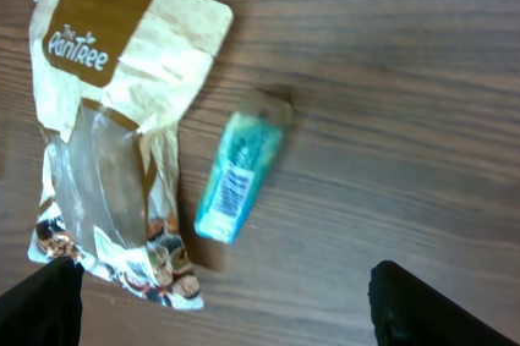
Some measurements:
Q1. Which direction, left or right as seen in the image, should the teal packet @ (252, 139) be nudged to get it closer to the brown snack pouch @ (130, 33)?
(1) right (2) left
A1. (2) left

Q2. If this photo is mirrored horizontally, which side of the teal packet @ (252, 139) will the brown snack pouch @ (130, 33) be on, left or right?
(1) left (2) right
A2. (2) right

